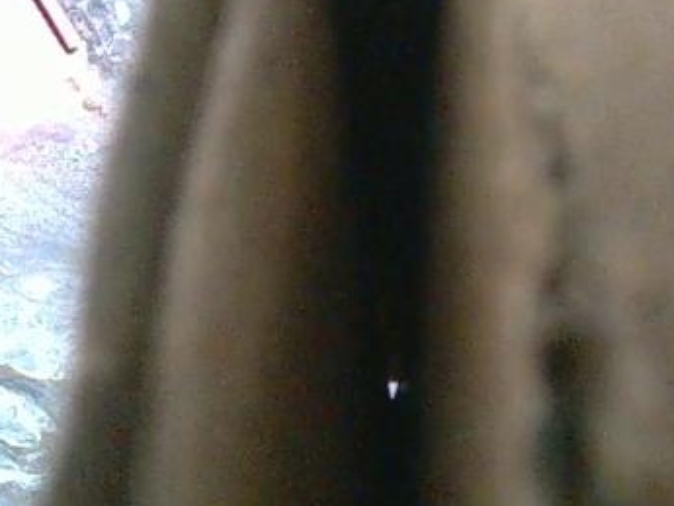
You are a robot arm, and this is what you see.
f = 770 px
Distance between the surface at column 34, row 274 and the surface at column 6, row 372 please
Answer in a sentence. I get 4.3 cm.
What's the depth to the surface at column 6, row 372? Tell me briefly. Depth: 33.9 cm.
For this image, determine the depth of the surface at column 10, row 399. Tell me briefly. 33.9 cm.
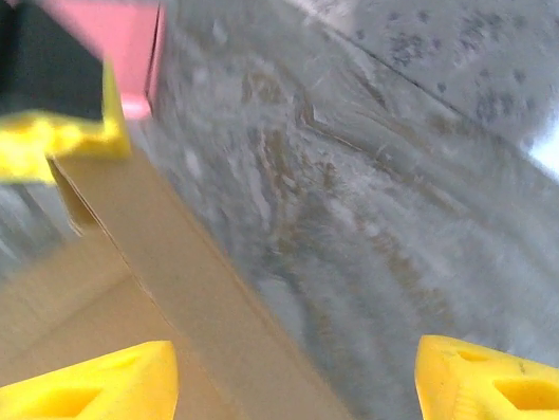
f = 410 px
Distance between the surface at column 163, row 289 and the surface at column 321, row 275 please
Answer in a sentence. I get 23.3 cm.
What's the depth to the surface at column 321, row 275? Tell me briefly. Depth: 38.0 cm.
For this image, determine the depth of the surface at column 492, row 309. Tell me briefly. 38.5 cm.
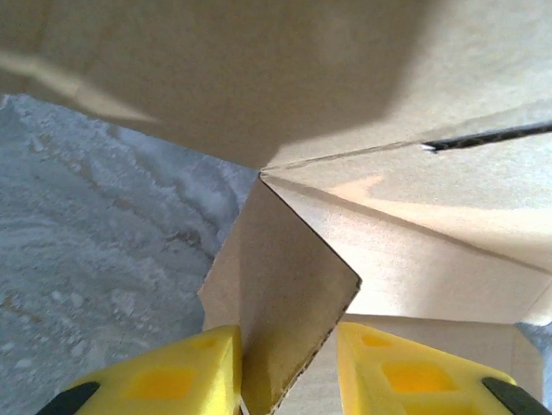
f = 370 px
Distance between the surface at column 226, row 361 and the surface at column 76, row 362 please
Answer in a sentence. I get 8.3 cm.
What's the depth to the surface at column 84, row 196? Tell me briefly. Depth: 13.1 cm.
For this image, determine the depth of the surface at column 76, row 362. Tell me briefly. 12.7 cm.
